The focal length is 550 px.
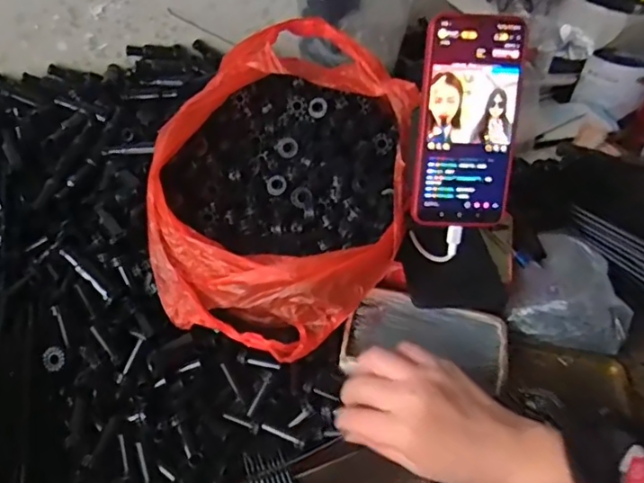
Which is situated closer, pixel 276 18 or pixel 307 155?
pixel 307 155

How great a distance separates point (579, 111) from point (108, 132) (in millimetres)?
592

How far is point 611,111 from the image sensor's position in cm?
79.4

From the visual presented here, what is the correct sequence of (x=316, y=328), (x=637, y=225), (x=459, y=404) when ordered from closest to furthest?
(x=459, y=404) → (x=316, y=328) → (x=637, y=225)

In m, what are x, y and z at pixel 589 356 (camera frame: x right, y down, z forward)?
(0.226, 0.099, 0.503)

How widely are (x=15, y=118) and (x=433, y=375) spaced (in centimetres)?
49.2

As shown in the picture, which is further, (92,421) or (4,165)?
(4,165)

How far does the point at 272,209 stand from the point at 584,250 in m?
0.291

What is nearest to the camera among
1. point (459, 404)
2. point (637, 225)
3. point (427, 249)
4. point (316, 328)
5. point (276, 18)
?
point (459, 404)

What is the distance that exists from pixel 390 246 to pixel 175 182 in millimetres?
192

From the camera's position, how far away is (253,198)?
1.638ft

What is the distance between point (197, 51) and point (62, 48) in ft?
0.538

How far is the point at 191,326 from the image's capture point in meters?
0.452

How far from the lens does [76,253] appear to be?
1.511ft

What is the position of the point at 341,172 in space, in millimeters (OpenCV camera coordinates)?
(15, -62, 501)

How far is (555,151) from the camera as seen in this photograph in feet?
2.375

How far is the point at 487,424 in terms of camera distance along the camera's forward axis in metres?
0.359

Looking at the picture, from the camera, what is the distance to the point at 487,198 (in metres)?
0.472

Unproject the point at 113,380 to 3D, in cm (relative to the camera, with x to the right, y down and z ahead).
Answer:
(-16.5, 11.0, 41.9)

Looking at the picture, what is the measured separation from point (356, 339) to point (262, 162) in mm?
182

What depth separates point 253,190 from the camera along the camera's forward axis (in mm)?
504

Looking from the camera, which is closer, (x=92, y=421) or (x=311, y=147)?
(x=92, y=421)

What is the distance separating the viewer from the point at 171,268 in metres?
0.459
